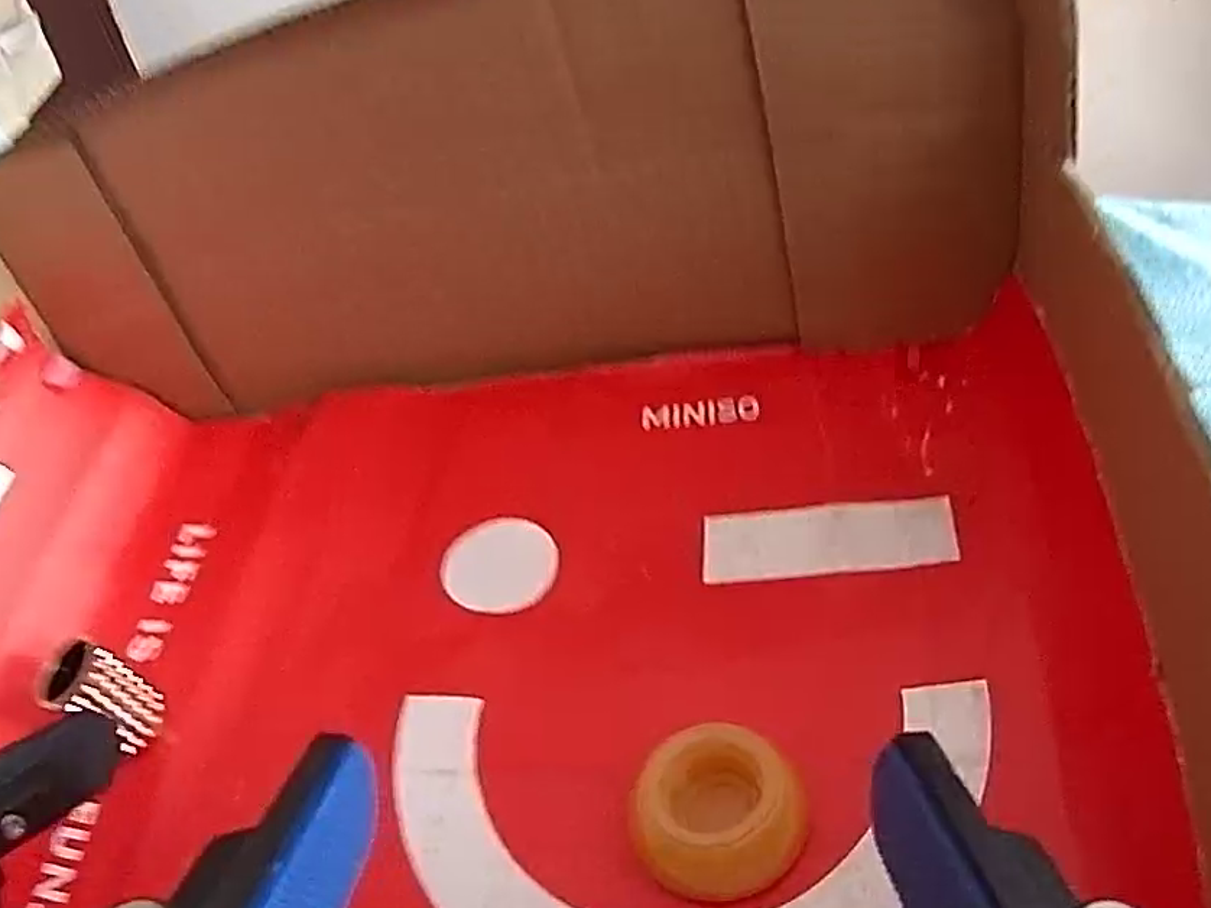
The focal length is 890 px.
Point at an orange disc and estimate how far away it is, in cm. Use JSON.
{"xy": [717, 795], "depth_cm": 17.1}
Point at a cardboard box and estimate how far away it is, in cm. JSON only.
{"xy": [805, 117], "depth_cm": 21.0}
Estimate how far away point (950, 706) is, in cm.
18.4
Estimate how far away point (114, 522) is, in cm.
28.4
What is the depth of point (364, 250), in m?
0.260
